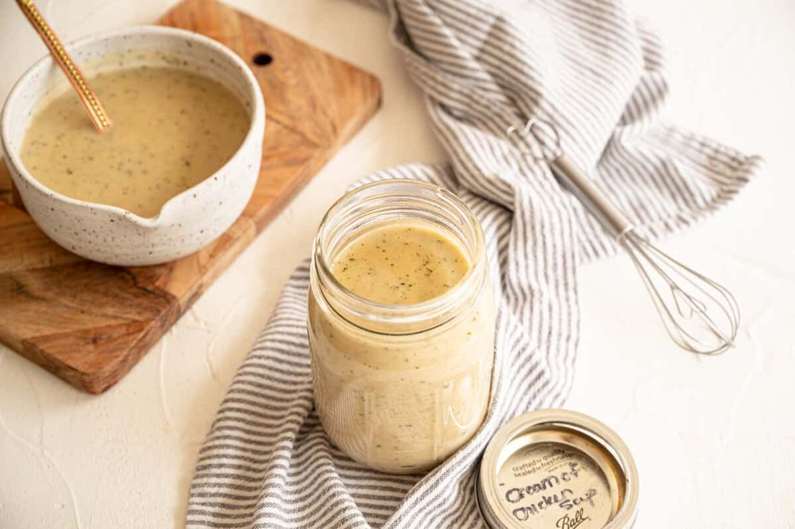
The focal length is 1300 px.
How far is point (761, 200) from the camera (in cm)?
71.9
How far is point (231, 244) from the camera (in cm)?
68.3
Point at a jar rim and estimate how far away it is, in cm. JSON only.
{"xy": [397, 309], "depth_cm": 51.5}
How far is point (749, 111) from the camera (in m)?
0.76
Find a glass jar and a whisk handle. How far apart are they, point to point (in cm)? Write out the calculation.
Glass jar: pixel (401, 347), depth ≈ 53.0 cm
Whisk handle: pixel (591, 195), depth ≈ 68.5 cm
Offset across the image ≈ 12.3 cm
Depth offset = 68.5 - 53.0 = 15.5 cm
Total distance = √(offset across the image² + depth offset²) = √(12.3² + 15.5²) = 19.8 cm
